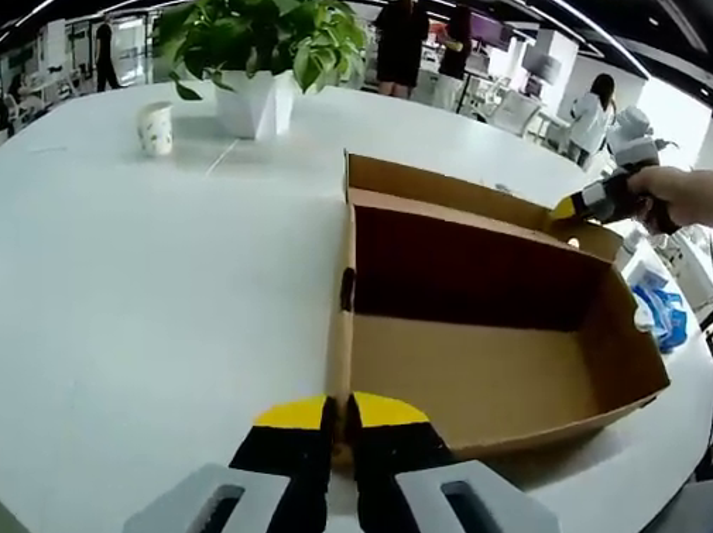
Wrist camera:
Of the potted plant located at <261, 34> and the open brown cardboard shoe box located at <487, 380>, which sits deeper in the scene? The potted plant is farther.
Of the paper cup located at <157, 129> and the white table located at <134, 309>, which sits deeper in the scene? The paper cup is farther.
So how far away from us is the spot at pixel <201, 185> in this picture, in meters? Estimated at 0.345 meters.
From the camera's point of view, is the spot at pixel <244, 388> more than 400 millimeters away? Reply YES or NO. NO
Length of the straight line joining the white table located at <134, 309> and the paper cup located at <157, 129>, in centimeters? Straight line: 31.5 centimeters.
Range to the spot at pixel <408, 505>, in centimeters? 4.8 centimeters, roughly.
